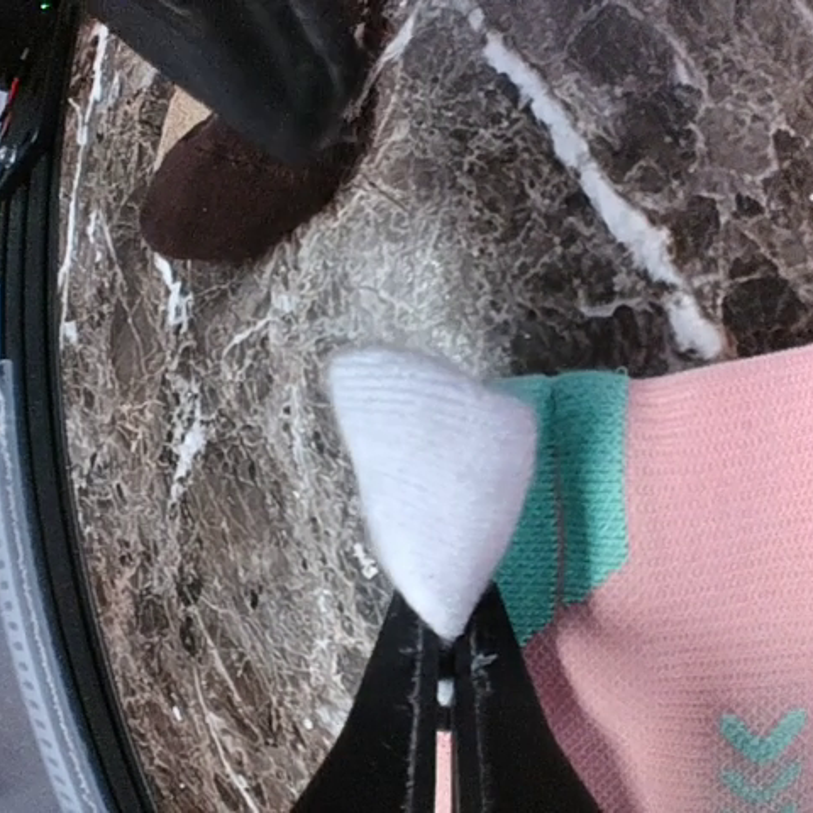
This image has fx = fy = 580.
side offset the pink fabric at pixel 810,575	52 mm right
